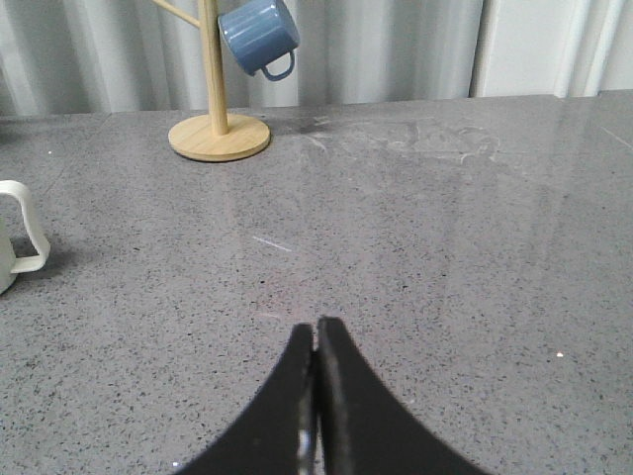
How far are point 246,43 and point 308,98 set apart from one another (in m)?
0.25

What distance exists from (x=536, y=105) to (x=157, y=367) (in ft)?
2.12

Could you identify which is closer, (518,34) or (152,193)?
(152,193)

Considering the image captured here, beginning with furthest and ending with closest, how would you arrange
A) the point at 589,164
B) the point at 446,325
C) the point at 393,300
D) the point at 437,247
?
the point at 589,164 > the point at 437,247 > the point at 393,300 > the point at 446,325

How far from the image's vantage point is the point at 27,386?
0.31 meters

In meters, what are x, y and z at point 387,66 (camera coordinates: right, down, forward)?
(0.113, -0.244, 0.750)

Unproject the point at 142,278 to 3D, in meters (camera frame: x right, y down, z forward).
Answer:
(-0.139, 0.043, 0.399)

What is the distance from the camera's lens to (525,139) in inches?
24.51

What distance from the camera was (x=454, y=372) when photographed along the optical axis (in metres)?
0.32

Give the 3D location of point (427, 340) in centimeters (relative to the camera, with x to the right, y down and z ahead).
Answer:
(7.9, 7.9, 33.7)

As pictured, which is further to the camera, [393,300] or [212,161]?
[212,161]

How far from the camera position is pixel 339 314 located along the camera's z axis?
361 mm

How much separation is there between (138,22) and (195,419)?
58.5cm

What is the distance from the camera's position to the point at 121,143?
630 millimetres

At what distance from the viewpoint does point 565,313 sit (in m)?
0.36

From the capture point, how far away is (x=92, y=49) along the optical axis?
0.69 metres

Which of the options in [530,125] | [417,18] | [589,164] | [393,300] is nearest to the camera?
[393,300]

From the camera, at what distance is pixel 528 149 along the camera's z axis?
23.40 inches

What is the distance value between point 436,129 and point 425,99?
0.447 feet

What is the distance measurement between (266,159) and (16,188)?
0.28 m

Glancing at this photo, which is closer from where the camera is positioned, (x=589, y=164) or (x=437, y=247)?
(x=437, y=247)

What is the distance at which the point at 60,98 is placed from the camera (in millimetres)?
731

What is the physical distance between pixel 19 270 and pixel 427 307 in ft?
1.05
